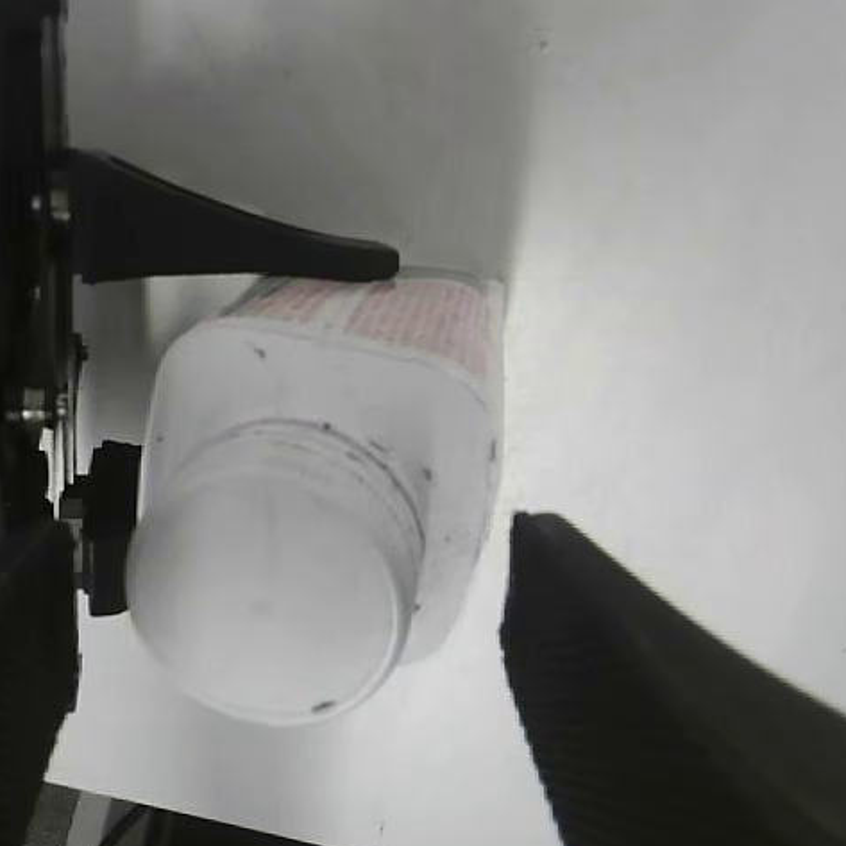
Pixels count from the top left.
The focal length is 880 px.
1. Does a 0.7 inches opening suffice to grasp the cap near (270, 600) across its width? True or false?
false
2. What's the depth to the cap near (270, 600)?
Roughly 10.6 centimetres.
